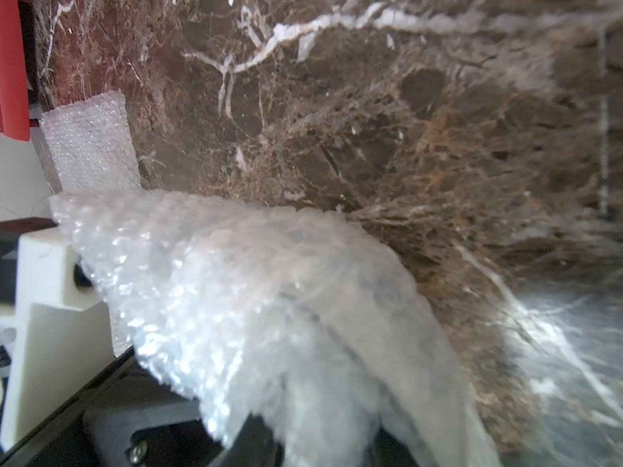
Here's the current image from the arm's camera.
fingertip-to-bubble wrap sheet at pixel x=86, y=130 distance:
14.3 in
